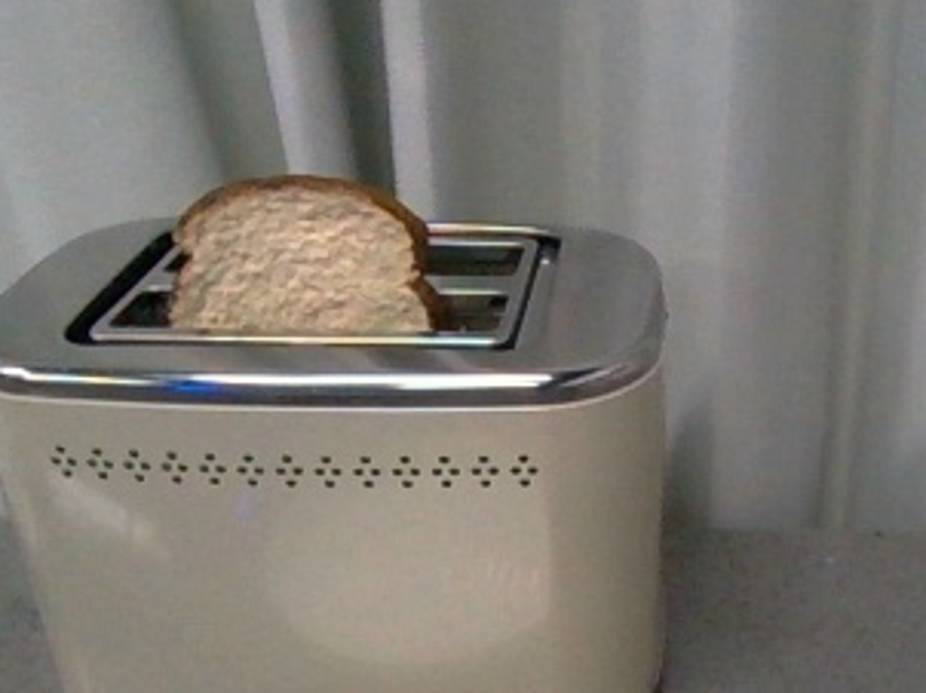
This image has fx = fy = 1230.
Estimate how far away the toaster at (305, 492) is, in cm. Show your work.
Physical size ≈ 23.6 cm
Opposite edges: (4, 492), (660, 492)
Size in the image = 660 - 4 = 656 px
Depth = focal length · physical size / size in the image = 1230 · 23.6 / 656 = 44.2 cm
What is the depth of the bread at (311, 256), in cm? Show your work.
Physical size ≈ 8.8 cm
Opposite edges: (185, 256), (424, 256)
Size in the image = 424 - 185 = 239 px
Depth = focal length · physical size / size in the image = 1230 · 8.8 / 239 = 45.3 cm
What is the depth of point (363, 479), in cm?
41.8
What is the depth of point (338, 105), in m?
0.575
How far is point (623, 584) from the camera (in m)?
0.465
